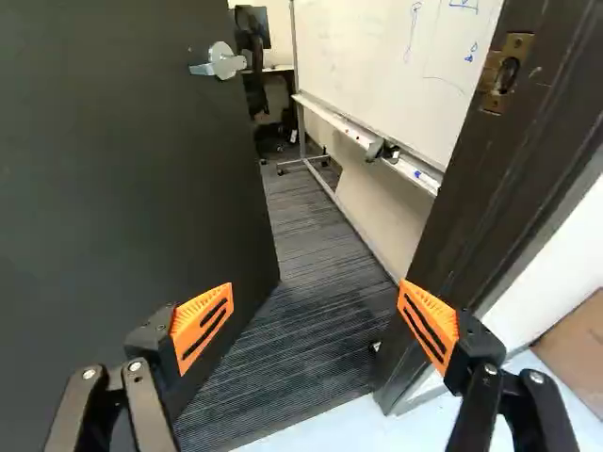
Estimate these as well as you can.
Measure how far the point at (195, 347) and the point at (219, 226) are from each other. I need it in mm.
661 mm

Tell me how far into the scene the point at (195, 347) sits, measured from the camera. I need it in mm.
138 mm

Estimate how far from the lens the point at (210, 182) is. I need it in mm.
673 mm

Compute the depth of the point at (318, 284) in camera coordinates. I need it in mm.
1247 mm

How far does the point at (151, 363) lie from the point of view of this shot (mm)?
106 mm

